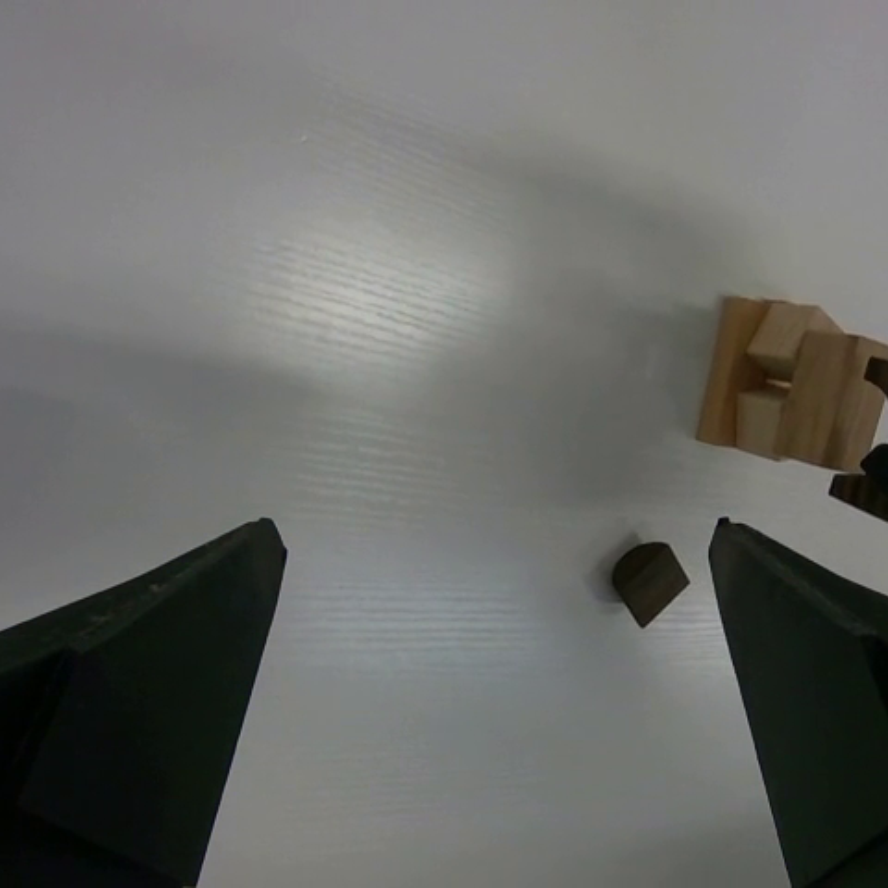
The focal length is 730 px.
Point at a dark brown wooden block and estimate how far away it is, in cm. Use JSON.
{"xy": [652, 578], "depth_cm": 35.9}
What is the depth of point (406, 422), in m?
0.298
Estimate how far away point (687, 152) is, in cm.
33.5
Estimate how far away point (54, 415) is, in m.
0.240
